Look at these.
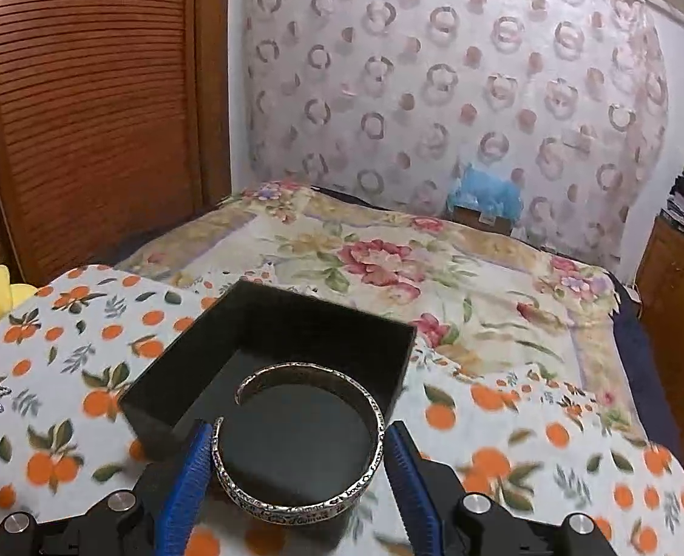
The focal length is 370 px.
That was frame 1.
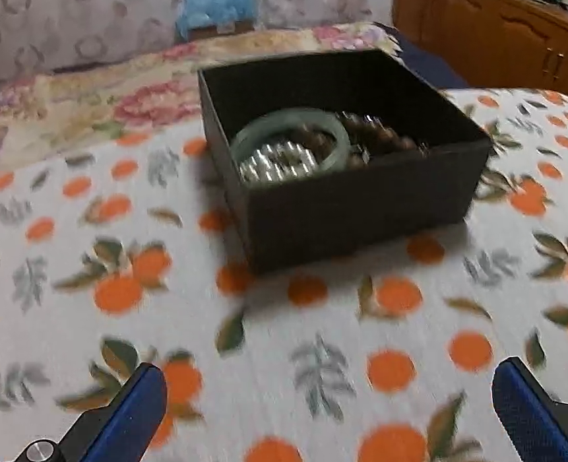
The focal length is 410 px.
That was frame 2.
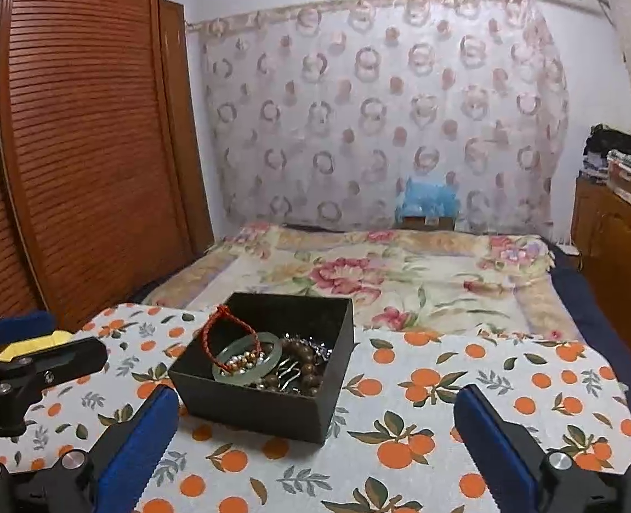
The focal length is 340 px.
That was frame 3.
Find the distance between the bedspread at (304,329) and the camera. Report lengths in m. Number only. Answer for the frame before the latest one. 0.174
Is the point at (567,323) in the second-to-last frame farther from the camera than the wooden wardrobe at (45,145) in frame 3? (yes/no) no
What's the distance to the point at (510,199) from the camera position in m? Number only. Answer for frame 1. 1.749
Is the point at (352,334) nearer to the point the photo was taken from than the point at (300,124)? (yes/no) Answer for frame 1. yes
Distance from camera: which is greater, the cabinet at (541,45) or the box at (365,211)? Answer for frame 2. cabinet
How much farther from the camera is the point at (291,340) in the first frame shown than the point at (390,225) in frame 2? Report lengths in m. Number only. 0.061
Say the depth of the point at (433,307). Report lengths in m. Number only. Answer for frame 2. 0.180
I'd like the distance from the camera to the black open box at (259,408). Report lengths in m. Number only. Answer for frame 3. 0.227
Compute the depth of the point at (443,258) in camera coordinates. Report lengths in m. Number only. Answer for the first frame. 1.109
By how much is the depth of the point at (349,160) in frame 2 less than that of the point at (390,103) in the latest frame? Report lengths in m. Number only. 1.624
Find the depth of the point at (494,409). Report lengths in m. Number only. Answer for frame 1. 0.242
